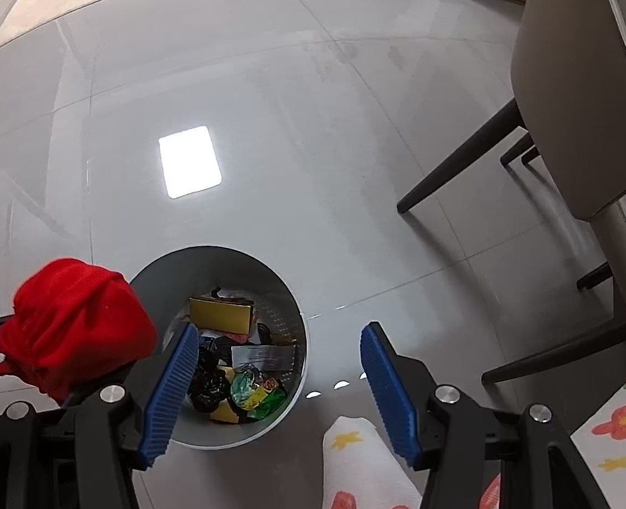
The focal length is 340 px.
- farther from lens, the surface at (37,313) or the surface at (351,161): surface at (351,161)
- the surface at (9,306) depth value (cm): 52.3
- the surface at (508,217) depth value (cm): 76.4
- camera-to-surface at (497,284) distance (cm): 69.5
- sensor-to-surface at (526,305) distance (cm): 68.6
